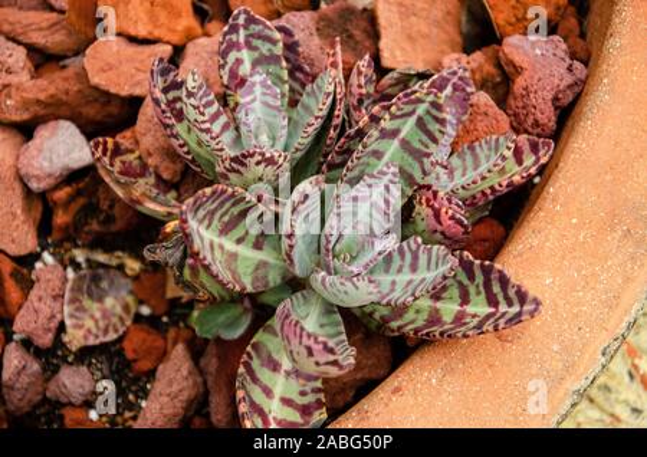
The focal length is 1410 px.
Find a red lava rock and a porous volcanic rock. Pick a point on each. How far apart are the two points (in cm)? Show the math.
Red lava rock: at (539, 82), depth ≈ 54.1 cm
Porous volcanic rock: at (43, 306), depth ≈ 57.2 cm
Offset in the image plane ≈ 21.5 cm
Depth offset = 57.2 - 54.1 = 3.1 cm
Total distance = √(offset in the image plane² + depth offset²) = √(21.5² + 3.1²) = 21.7 cm
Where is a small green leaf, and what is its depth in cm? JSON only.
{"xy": [222, 321], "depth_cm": 52.3}
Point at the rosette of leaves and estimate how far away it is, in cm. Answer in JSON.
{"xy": [364, 249], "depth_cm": 48.8}
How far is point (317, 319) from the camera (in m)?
0.489
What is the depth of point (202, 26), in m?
0.586
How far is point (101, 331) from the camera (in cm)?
57.1
